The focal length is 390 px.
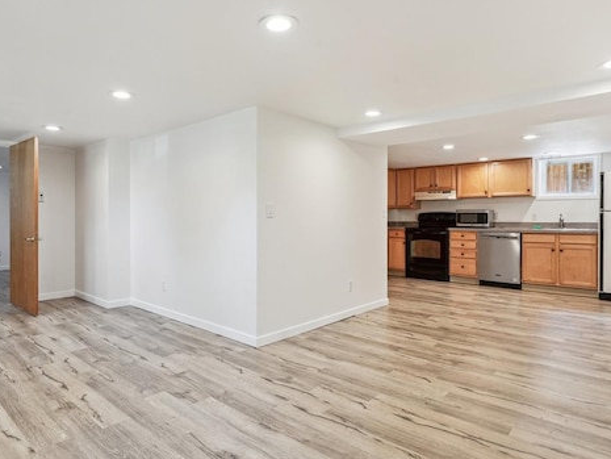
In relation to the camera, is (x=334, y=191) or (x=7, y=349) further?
(x=334, y=191)

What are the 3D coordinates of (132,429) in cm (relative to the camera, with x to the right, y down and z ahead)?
(-96, 110, 210)

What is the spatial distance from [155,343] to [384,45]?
3.05 meters

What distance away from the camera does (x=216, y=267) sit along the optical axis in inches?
151

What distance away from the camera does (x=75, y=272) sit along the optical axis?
18.3 feet

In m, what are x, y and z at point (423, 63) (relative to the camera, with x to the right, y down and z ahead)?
(0.75, -1.06, 2.52)

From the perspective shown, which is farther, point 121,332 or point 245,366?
point 121,332

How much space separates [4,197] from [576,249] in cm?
1088

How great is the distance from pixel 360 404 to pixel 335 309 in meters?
1.92

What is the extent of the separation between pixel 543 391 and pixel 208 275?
292cm

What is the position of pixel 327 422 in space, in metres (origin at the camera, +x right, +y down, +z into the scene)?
(0.12, 1.09, 2.22)

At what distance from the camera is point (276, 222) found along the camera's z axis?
3.62m

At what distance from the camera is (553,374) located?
2.96m

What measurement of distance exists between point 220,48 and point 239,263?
194 cm

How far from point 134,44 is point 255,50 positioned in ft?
2.25

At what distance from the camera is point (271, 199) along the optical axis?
3.55 m

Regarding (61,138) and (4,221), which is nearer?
(61,138)

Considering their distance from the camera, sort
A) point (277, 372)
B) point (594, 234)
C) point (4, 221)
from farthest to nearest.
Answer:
point (4, 221) → point (594, 234) → point (277, 372)

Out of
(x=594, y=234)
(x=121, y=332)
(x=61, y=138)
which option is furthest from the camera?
(x=594, y=234)

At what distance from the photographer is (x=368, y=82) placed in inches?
112

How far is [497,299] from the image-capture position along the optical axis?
18.5 feet

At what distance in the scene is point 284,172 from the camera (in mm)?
3689

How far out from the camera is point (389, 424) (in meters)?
2.22
